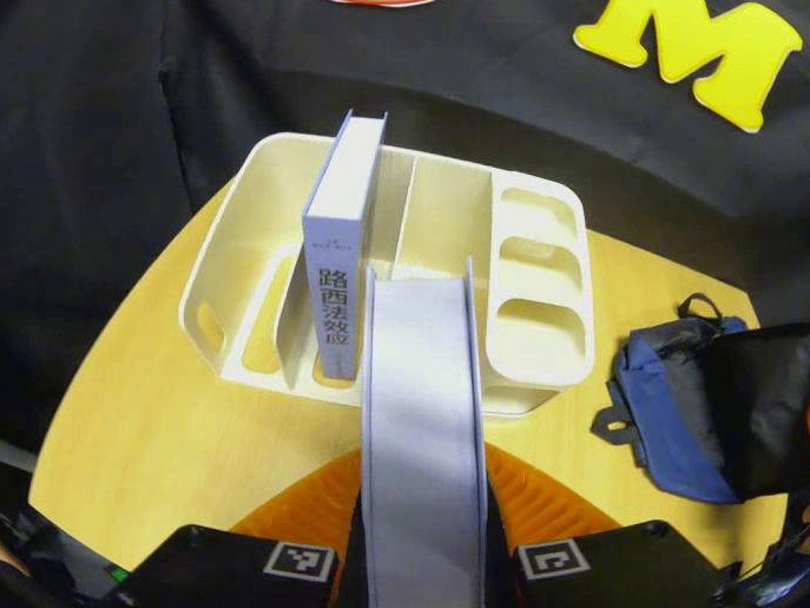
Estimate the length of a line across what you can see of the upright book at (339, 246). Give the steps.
Actual size ≈ 3.6 cm
Endpoints: (303, 242), (362, 249)
Apparent size = √((362 − 303)² + (249 − 242)²) = 59 px
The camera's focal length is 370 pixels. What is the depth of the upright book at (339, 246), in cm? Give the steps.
Depth = focal length × actual size / apparent size = 370 × 3.6 / 59 = 22.6 cm
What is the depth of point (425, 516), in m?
0.09
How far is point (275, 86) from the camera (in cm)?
51.3
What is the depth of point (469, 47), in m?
0.42
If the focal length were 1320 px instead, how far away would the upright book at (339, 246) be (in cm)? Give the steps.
Depth = focal length × actual size / apparent size = 1320 × 3.6 / 59 = 80.5 cm
